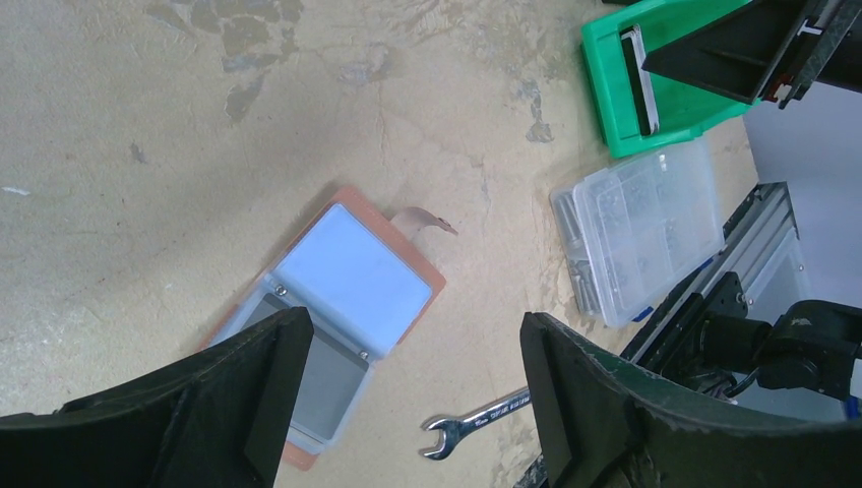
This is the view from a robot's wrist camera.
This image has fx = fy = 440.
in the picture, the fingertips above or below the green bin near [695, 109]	below
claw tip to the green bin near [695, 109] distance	40 cm
